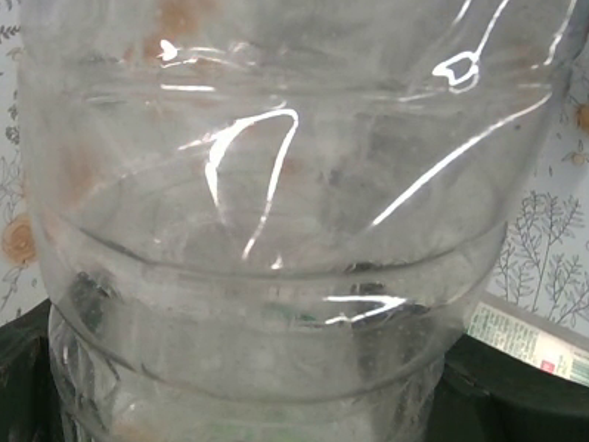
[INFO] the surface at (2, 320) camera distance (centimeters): 32.6
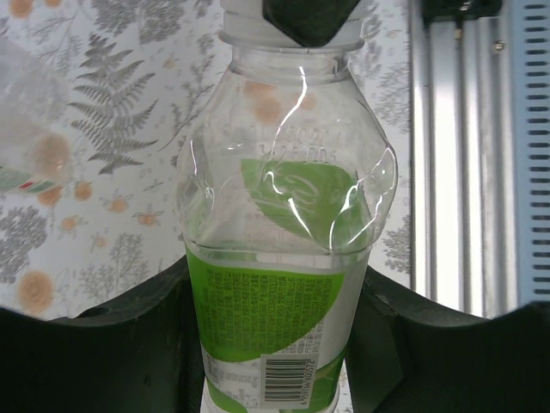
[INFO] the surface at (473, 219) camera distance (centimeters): 30.8
